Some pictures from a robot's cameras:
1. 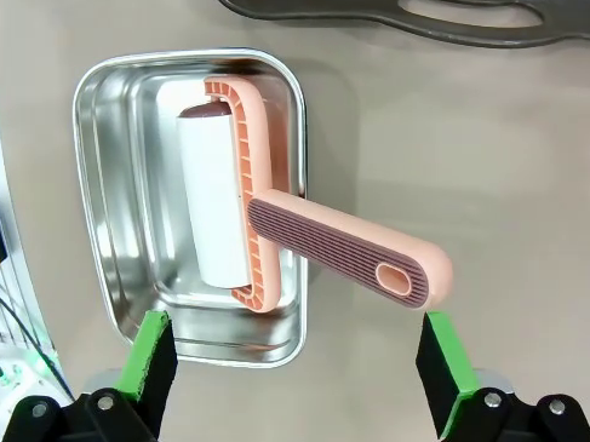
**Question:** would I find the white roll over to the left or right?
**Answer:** left

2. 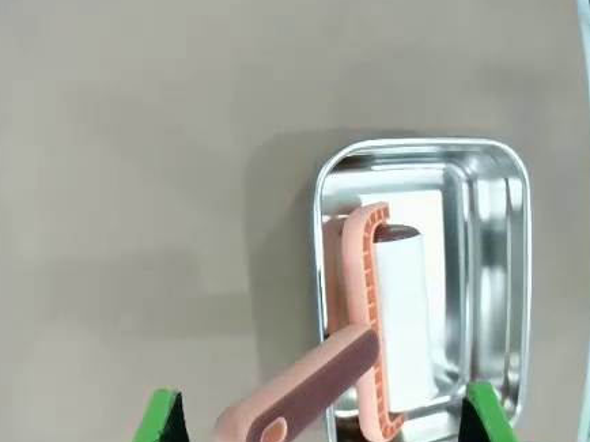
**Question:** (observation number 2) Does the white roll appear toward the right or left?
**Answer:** right

